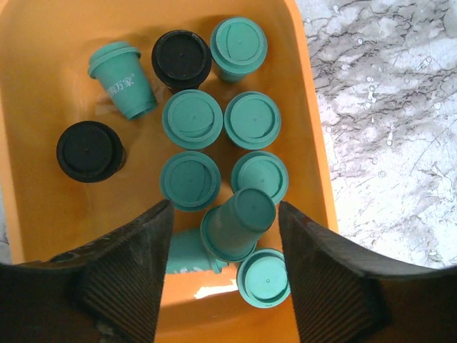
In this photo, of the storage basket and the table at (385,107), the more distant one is the table.
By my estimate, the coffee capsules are sixteen centimetres from the camera.
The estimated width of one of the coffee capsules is four centimetres.
